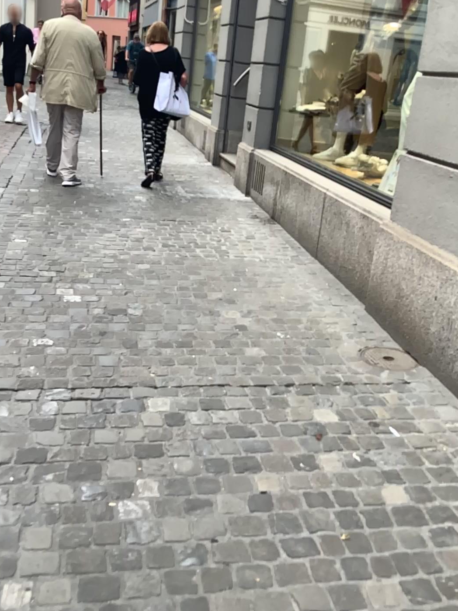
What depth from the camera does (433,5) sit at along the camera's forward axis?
3.38 m

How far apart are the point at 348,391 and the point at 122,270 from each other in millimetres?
1829

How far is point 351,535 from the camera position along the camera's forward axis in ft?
6.89

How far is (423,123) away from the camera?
349cm

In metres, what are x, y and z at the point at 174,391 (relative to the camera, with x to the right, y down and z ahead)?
(-0.22, 0.36, 2.89)

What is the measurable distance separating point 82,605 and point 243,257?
326 centimetres

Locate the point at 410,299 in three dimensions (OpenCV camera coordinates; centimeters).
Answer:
(92, -3, 349)

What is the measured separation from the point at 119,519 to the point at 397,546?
0.83 metres

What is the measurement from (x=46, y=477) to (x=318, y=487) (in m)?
0.88

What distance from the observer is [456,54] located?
10.4 ft

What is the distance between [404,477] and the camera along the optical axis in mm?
2413

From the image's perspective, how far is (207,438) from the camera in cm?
258

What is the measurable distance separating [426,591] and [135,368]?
1.58m

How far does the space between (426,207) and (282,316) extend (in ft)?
3.19

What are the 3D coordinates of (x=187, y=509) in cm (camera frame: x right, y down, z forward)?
(-13, 63, 216)

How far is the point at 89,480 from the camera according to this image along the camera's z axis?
2.26 metres

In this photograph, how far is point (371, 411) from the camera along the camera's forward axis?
2.86 meters

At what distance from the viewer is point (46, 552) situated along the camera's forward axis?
194 centimetres
